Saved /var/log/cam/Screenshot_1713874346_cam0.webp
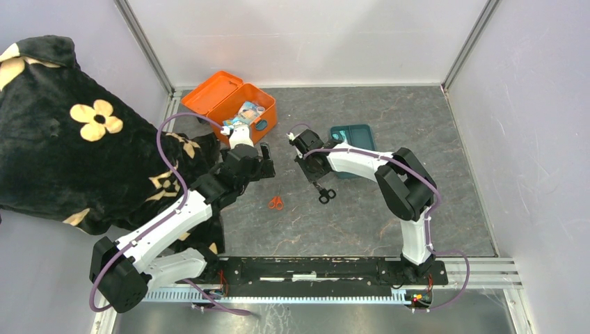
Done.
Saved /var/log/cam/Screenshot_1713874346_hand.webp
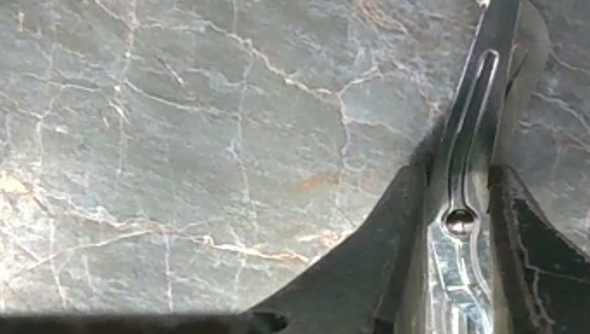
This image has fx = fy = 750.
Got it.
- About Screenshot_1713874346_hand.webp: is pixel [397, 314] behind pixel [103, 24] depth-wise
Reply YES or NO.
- NO
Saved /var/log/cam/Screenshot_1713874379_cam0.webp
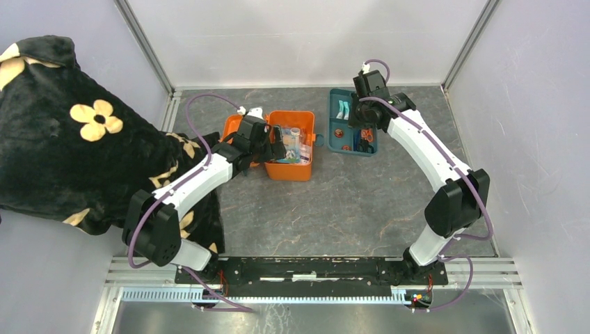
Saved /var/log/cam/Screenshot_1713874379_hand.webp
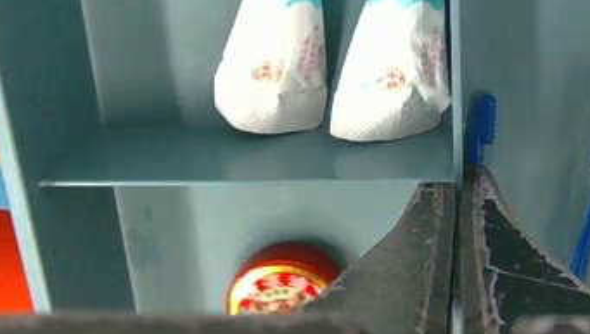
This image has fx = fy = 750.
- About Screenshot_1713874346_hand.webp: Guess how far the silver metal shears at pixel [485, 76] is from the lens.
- 13.4 centimeters
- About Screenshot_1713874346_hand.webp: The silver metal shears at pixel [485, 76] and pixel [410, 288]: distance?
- 5.7 centimeters
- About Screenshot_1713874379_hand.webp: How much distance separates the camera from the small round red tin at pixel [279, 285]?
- 16.6 centimeters
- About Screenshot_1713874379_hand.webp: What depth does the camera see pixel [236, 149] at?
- 14.5 centimeters
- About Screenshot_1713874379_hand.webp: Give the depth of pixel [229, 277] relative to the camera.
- 17.1 centimeters
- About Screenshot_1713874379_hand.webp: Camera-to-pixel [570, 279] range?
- 8.5 centimeters
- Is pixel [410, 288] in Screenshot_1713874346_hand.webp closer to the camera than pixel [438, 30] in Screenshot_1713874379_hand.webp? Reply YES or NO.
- YES
